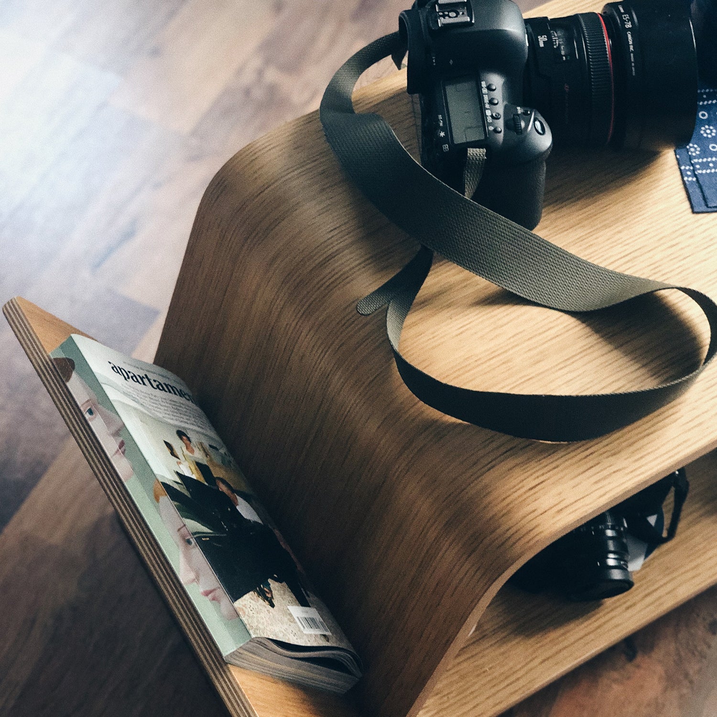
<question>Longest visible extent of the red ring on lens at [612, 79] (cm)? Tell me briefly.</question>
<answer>Best guess, 8.0 cm.</answer>
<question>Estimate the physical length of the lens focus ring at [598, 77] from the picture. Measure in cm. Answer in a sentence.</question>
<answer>I'd put the lens focus ring at [598, 77] at 8.4 cm.</answer>
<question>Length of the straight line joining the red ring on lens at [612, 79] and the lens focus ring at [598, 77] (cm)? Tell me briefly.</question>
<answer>Just about 0.9 cm.</answer>
